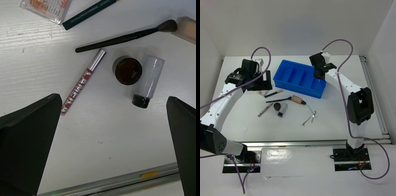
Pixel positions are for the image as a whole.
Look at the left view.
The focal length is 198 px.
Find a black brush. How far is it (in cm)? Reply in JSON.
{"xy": [125, 37], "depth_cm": 32.9}
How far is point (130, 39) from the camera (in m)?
0.332
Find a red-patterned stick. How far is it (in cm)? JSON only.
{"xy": [81, 83], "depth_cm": 32.9}
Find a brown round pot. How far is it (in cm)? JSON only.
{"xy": [126, 69], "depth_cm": 32.0}
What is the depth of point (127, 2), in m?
0.326
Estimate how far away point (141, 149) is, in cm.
39.6
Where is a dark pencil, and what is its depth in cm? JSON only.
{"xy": [98, 6], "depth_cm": 30.8}
